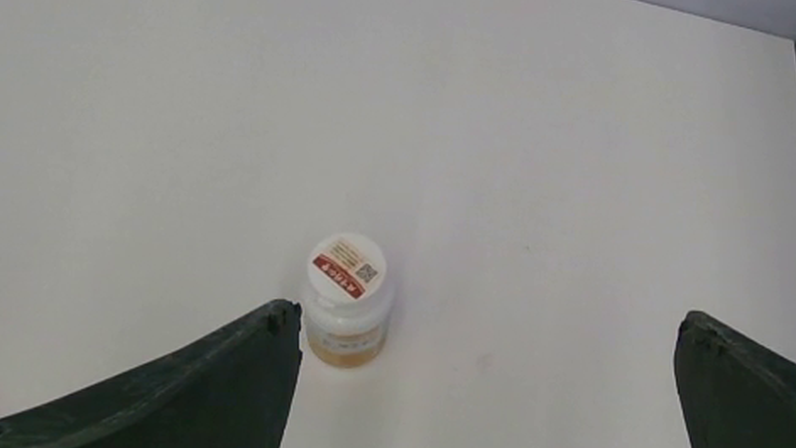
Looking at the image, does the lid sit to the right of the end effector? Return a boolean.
False
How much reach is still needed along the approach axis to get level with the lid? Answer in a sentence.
Along the tool axis, the lid sits beyond the tool tip by 11.9 centimetres.
